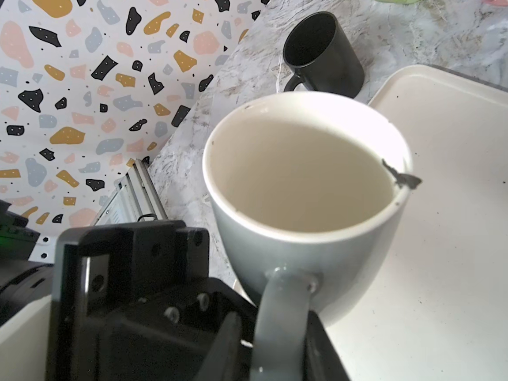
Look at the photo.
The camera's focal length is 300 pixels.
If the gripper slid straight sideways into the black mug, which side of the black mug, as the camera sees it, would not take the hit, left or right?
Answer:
right
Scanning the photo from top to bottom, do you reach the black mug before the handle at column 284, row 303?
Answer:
yes
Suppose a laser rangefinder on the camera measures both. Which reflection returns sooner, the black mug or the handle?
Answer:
the handle
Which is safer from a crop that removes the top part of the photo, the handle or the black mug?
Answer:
the handle
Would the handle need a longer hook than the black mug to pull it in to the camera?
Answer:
no
